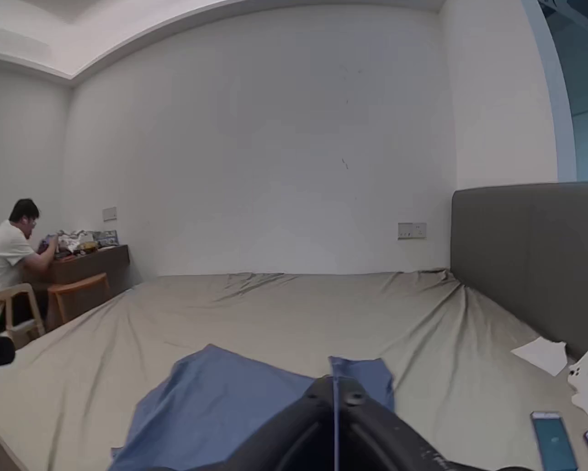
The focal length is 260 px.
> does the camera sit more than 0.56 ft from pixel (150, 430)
Yes
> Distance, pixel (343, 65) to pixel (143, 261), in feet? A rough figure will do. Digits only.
6
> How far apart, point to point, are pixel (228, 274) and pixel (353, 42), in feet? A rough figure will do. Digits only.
6
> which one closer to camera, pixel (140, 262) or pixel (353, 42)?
pixel (353, 42)
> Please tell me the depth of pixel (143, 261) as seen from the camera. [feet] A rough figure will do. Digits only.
6
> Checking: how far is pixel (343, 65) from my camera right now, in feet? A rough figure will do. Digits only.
5
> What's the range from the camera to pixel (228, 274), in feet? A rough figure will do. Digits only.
5
